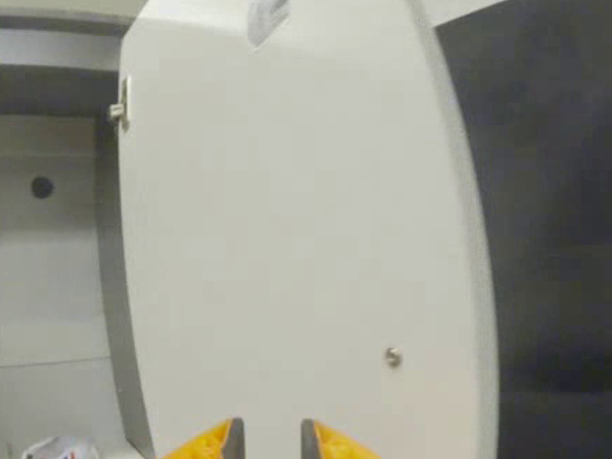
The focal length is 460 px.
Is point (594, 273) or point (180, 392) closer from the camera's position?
point (180, 392)

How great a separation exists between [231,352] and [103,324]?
46.8 centimetres

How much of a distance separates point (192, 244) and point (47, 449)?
1.469 ft

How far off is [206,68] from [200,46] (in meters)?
0.03

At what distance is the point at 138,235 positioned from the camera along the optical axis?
38.8 cm

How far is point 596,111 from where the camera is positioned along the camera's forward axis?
633 mm

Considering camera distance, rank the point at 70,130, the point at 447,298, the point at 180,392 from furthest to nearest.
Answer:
1. the point at 70,130
2. the point at 180,392
3. the point at 447,298

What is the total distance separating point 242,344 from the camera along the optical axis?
254 mm

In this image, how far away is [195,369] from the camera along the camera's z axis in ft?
1.00

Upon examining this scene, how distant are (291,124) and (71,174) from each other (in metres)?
0.57

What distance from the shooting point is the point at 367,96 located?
0.18 metres

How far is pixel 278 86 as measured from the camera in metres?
0.23

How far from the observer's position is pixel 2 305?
549mm

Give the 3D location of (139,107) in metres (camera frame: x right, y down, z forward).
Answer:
(-0.153, -0.131, 0.391)

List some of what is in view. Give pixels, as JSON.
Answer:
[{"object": "cabinet door", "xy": [298, 212]}]

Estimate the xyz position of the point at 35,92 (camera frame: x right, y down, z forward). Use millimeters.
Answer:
(-349, -210, 495)

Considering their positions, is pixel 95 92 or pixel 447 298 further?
pixel 95 92

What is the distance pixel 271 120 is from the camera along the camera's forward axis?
231 mm
